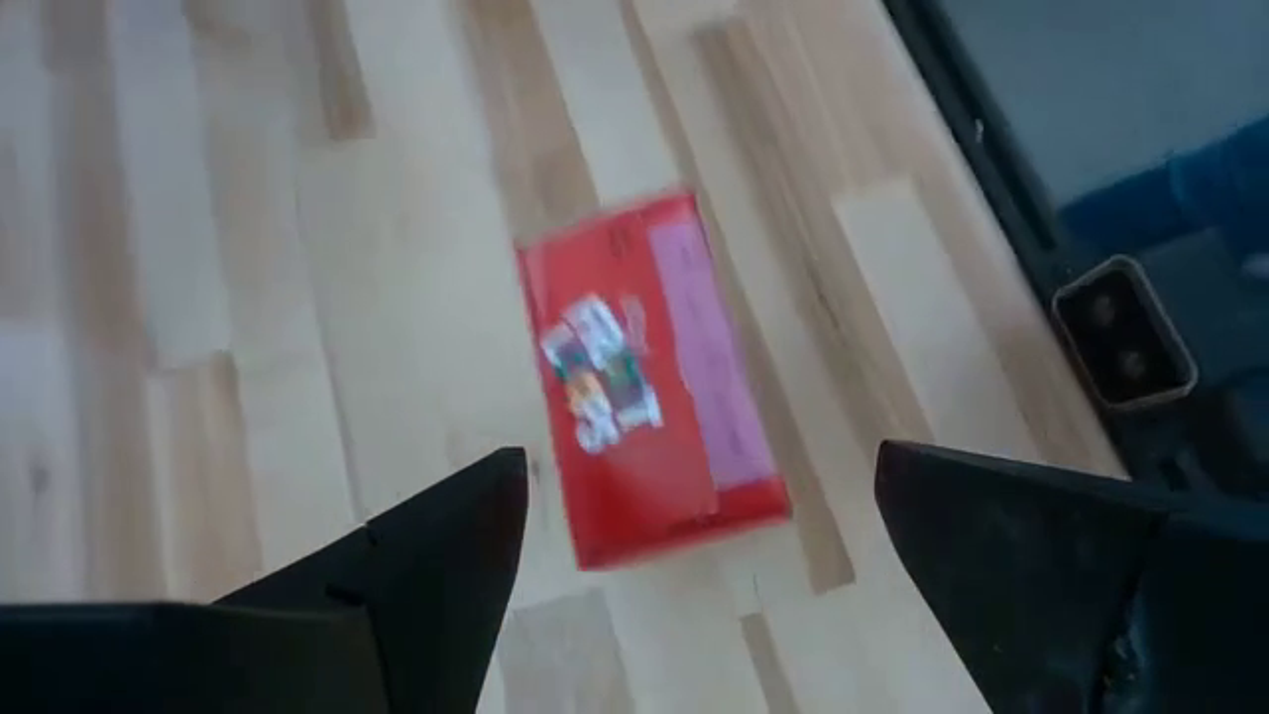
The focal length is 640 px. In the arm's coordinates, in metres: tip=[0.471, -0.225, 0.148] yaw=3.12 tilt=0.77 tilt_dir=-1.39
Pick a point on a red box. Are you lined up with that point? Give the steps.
Red box: pixel (671, 482)
Spot straight below the gripper: (709, 498)
Gap right in the picture ≈ -0.007 m
Gap up in the picture ≈ 0.003 m
Picture right, in the arm's axes = (cos(yaw), sin(yaw)) = (cos(3.12), sin(3.12)) = (-1.000, 0.022)
Picture up, in the arm's axes = (-sin(yaw), cos(yaw)) = (-0.022, -1.000)
Move = gap right × picture right + gap up × picture up = -0.007 × (-1.000, 0.022) + 0.003 × (-0.022, -1.000) = (0.007, -0.003) m
Goal = tip + move = (0.471, -0.225) + (0.007, -0.003) = (0.478, -0.228) m
Distance to move = √(0.007² + (-0.003)²) = 0.008 m
Lined up (within 0.02 m)? 0.008 < 0.02, so yes
